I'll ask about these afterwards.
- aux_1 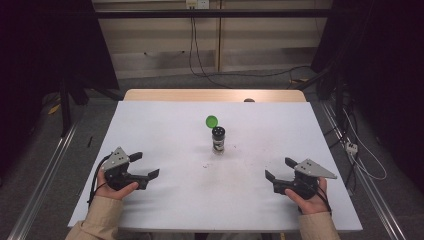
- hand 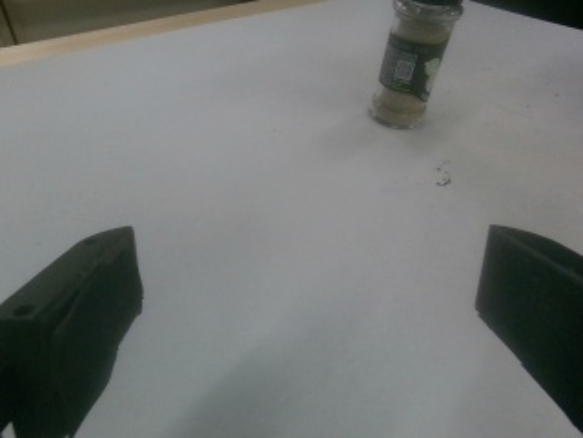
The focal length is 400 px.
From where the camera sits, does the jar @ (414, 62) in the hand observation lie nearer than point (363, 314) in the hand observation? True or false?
False.
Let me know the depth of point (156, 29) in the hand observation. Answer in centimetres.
45.2 centimeters.
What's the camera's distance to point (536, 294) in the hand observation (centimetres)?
8.0 centimeters.
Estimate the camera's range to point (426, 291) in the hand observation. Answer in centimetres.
18.4 centimeters.
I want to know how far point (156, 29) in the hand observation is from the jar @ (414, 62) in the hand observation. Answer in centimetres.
33.0 centimeters.
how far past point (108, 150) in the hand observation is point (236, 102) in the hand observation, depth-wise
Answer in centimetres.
5.7 centimeters.
